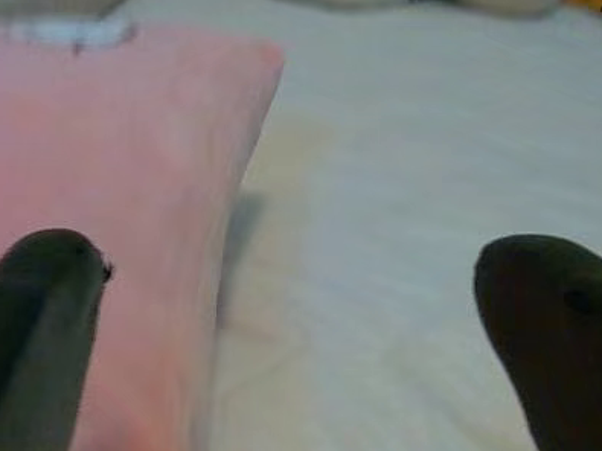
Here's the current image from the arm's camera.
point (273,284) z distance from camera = 0.364m
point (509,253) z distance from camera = 0.099m
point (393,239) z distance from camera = 0.420m
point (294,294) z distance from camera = 0.358m
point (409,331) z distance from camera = 0.343m
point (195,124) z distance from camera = 0.261m
